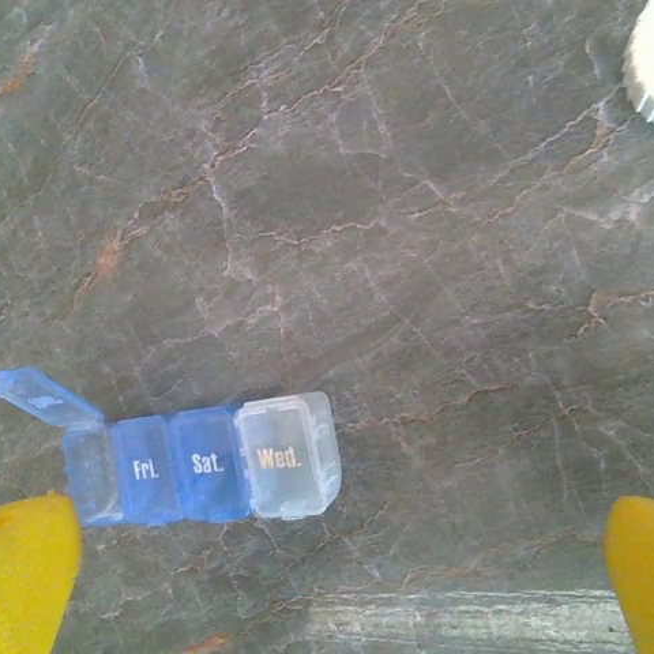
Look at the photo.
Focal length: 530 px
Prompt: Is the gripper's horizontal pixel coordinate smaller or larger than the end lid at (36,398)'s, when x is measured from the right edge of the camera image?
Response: smaller

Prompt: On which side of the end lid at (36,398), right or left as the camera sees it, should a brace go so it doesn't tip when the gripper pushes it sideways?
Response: left

